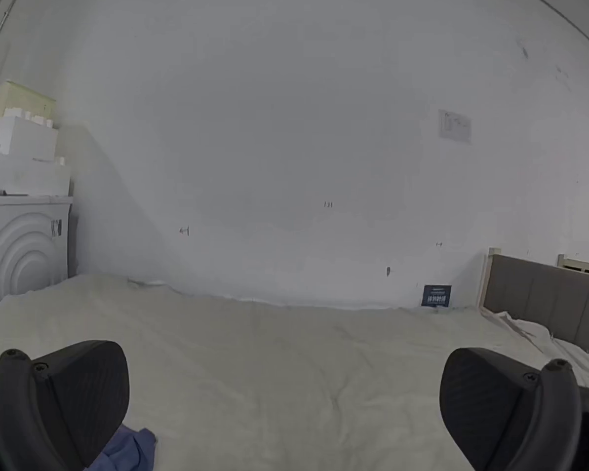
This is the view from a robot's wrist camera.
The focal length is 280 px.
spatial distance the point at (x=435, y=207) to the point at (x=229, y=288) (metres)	1.07
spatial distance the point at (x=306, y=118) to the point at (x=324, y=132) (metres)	0.10
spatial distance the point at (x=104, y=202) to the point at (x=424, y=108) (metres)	1.69
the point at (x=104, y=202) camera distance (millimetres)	1169
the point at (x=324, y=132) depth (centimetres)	122
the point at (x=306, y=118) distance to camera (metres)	1.21
